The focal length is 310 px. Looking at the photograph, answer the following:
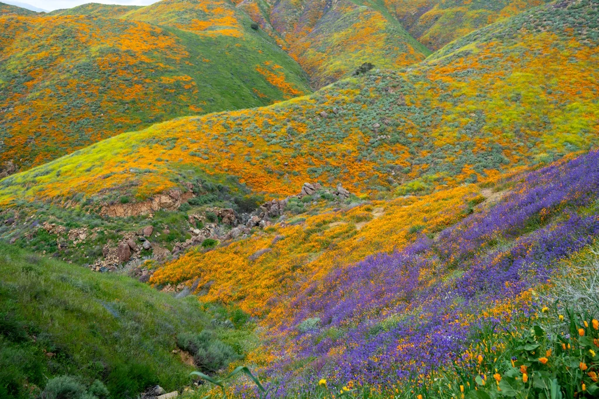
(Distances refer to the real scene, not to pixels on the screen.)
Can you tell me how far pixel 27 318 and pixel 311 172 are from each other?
2381 centimetres

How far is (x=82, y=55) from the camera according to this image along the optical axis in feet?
177

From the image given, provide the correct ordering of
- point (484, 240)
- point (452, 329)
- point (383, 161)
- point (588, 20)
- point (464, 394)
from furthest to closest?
point (588, 20), point (383, 161), point (484, 240), point (452, 329), point (464, 394)

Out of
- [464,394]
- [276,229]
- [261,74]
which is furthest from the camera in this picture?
[261,74]

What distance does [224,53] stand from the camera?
70.8 metres

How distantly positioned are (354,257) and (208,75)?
6088 cm

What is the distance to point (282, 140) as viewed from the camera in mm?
31203

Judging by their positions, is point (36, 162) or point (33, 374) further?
point (36, 162)

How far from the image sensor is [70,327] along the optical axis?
18.4 ft

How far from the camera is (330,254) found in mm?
12289

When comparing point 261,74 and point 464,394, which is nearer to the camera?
point 464,394

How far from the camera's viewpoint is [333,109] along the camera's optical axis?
34.6 metres

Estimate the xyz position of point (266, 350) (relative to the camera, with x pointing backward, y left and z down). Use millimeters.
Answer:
(-7504, 790, 3615)

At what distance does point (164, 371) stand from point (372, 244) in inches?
305

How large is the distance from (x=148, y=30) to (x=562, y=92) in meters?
72.4

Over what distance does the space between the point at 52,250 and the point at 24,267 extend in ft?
47.7

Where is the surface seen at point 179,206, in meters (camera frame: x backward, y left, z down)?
(-22.52, 8.62, 0.52)

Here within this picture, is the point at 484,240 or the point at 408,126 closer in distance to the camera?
the point at 484,240

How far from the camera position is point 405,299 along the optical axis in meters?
6.77

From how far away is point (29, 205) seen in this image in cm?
2305

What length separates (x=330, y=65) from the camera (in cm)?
7938

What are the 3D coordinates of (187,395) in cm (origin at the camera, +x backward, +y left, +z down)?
(-548, 195, 341)

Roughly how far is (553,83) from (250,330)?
37.4 m
